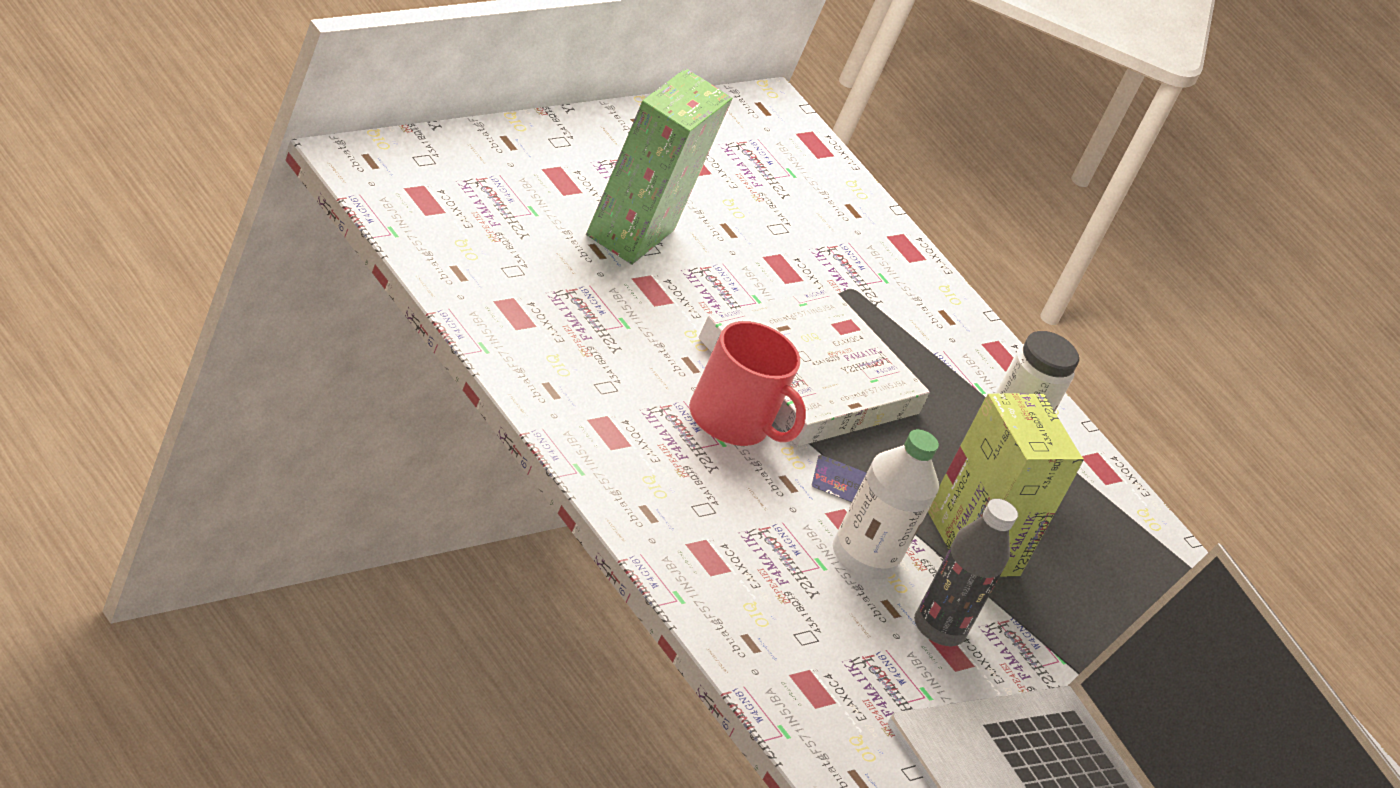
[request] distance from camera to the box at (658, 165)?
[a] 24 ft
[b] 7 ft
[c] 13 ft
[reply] c
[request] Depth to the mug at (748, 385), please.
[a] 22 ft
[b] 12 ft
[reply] b
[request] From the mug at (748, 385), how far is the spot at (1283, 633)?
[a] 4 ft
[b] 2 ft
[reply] b
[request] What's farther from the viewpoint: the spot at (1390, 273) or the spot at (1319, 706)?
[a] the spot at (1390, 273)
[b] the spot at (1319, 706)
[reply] a
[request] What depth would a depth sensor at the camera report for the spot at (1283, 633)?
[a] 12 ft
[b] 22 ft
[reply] a
